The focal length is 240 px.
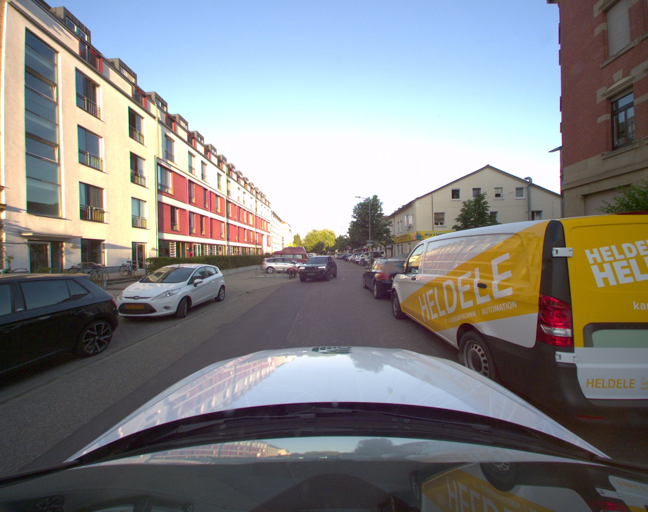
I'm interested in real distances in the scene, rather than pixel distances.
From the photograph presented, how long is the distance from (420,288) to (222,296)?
7.81 m

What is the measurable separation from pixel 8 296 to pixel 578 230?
22.1ft

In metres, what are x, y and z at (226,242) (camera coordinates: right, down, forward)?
(-15.41, -1.74, 36.59)

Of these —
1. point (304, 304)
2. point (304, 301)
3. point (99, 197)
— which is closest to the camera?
point (304, 304)

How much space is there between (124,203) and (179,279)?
15.1 metres

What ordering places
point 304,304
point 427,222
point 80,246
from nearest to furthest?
point 304,304 → point 80,246 → point 427,222

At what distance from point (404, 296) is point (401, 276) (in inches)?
18.1

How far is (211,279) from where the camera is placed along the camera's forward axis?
856 centimetres

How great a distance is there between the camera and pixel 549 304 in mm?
1941

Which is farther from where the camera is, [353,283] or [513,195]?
[513,195]

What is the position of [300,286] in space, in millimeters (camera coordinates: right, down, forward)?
(-1457, 1625, 12390)

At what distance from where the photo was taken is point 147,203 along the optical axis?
2089 cm

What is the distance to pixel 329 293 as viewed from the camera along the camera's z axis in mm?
9672

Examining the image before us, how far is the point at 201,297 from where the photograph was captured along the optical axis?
7.82 metres

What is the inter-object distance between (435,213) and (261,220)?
3921 centimetres

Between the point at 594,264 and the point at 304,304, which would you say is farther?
the point at 304,304

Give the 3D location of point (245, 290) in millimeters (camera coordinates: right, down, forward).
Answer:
(-4163, 1780, 12110)

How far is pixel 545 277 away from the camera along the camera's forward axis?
74.6 inches

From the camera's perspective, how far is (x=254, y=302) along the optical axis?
349 inches

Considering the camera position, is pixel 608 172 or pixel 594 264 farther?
pixel 608 172

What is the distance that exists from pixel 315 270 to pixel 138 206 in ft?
54.8

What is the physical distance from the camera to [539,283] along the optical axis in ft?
6.44

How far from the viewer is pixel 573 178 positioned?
11176mm
